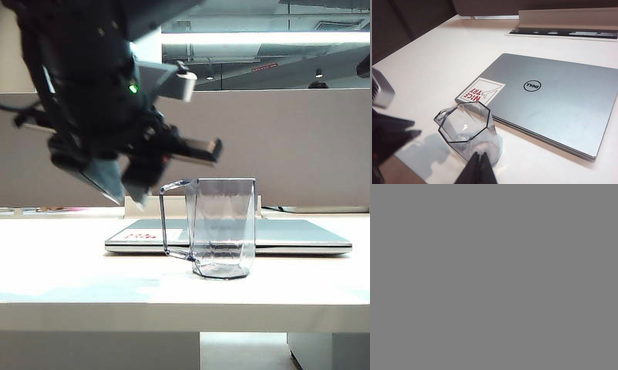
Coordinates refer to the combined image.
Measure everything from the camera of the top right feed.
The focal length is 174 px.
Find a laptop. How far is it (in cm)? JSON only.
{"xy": [552, 99], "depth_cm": 36.0}
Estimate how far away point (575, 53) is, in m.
0.498
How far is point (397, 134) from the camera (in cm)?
25.2
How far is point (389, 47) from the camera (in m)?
2.351
